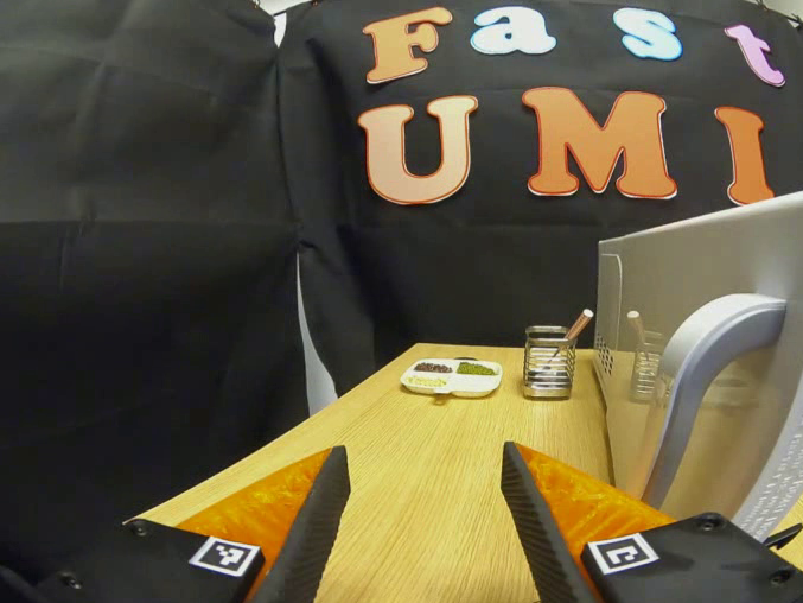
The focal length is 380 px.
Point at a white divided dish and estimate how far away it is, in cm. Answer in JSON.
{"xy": [457, 383], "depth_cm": 59.9}
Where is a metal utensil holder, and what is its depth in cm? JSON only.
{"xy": [546, 346], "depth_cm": 55.9}
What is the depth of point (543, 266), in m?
0.837
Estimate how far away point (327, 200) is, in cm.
102.6
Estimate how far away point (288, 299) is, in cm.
100.7
